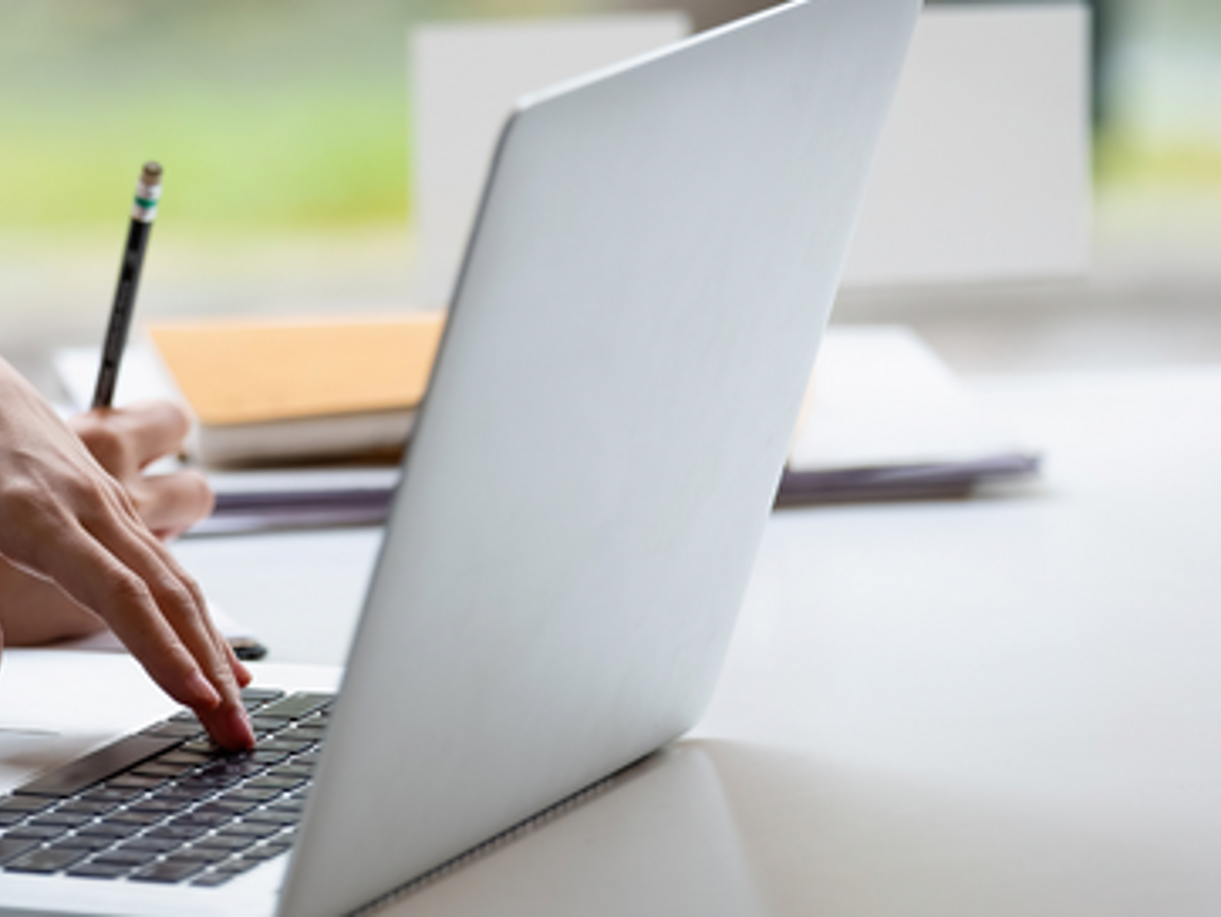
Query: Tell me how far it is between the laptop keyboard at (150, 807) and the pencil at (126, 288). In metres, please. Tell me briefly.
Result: roughly 0.41 m
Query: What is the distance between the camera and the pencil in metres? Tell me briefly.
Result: About 1.36 m from the camera.
